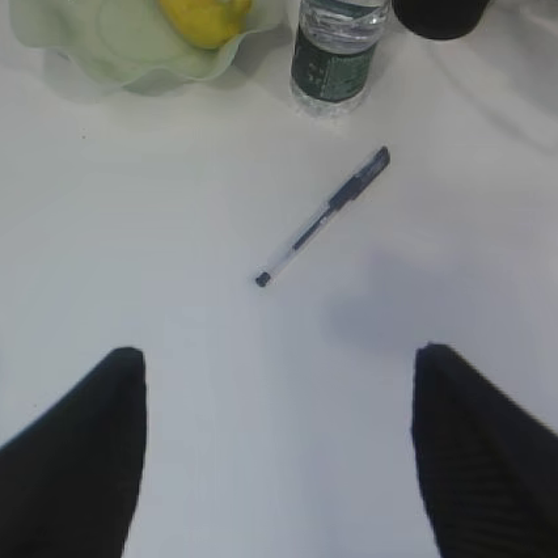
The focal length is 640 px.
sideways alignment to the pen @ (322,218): right 4 cm
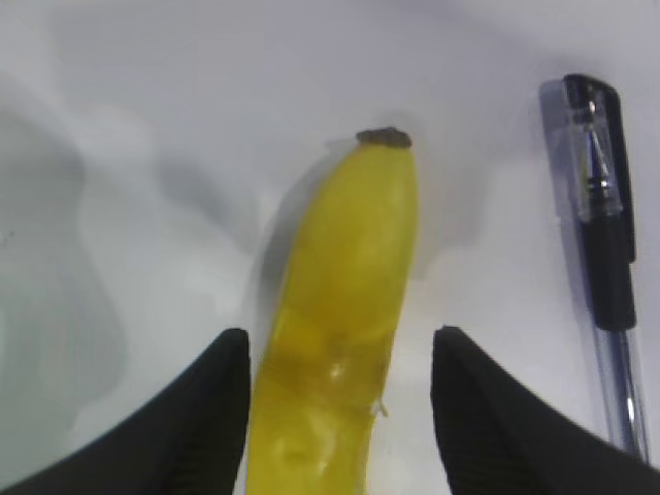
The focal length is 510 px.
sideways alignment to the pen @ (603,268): right 7 cm
